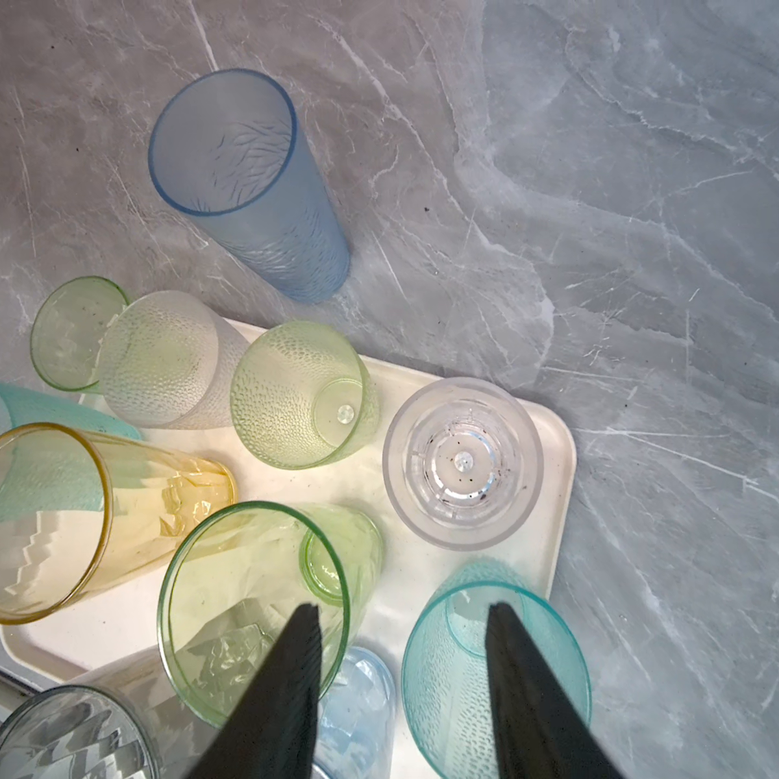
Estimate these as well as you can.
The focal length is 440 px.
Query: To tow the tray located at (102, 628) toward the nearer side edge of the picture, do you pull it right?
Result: no
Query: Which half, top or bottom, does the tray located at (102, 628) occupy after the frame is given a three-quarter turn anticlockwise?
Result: top
